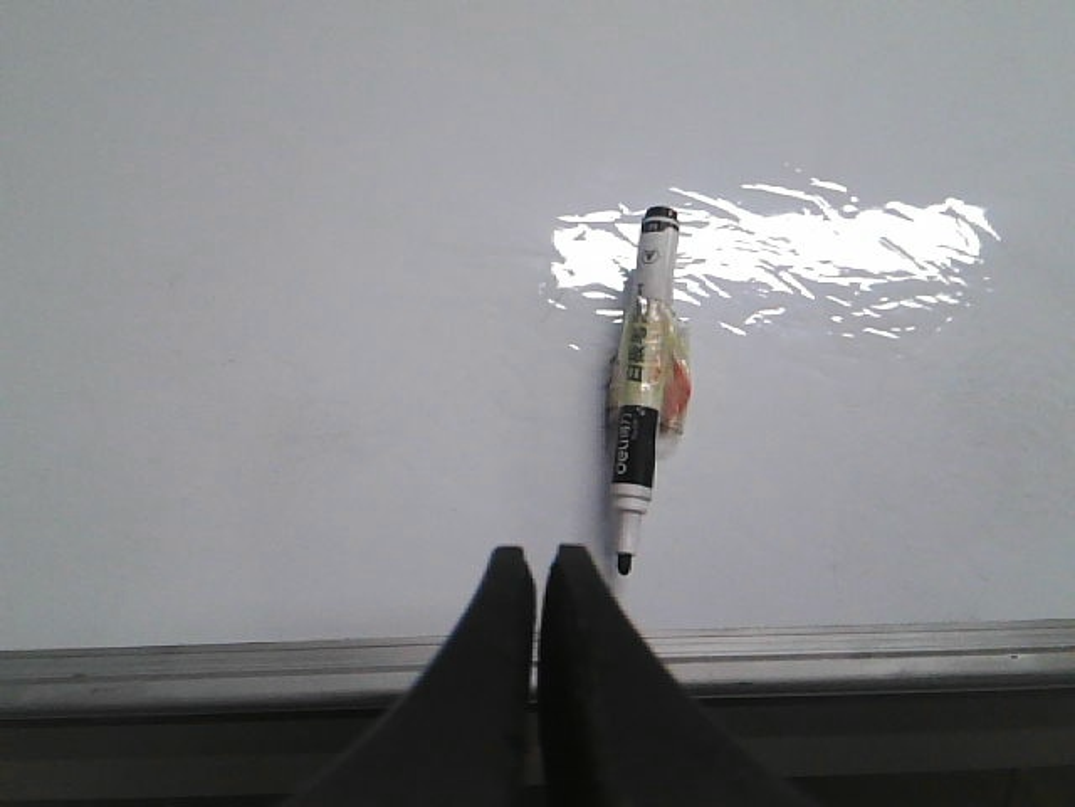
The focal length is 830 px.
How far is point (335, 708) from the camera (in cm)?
27.5
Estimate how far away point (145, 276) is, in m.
0.33
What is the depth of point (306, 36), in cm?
37.2
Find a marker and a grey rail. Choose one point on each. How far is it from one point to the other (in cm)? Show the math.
Marker: pixel (639, 395), depth ≈ 29.7 cm
Grey rail: pixel (840, 664), depth ≈ 28.9 cm
Offset in the image plane ≈ 11.5 cm
Depth offset = 29.7 - 28.9 = 0.8 cm
Distance = √(offset in the image plane² + depth offset²) = √(11.5² + 0.8²) = 11.5 cm
